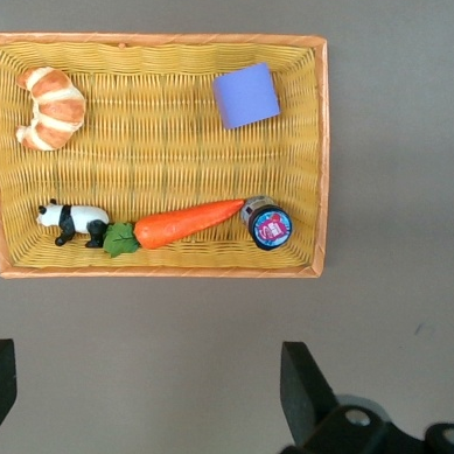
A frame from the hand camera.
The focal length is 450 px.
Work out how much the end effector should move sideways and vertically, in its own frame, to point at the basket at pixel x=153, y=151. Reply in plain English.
The gripper should go 0.8 in left and 3.3 in up.
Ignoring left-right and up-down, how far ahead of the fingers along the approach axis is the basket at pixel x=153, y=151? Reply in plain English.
That'd be 16.8 in.
